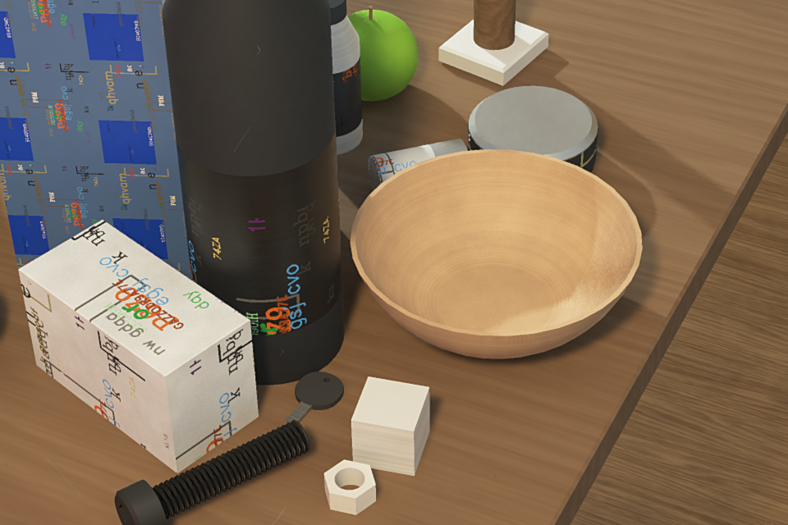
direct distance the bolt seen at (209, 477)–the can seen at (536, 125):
356 mm
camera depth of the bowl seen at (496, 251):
1197 mm
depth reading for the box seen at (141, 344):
1034 mm
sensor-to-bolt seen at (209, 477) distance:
1033 mm
